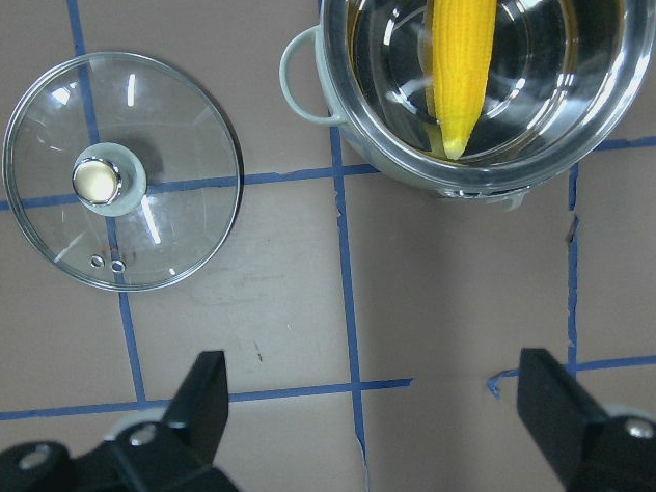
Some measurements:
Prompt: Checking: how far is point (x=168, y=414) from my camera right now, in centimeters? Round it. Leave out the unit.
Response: 11

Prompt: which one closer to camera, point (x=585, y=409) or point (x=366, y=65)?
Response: point (x=585, y=409)

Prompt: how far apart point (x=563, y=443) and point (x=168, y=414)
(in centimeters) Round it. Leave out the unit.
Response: 9

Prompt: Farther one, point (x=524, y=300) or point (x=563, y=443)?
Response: point (x=524, y=300)

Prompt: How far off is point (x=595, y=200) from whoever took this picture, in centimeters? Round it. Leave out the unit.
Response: 48

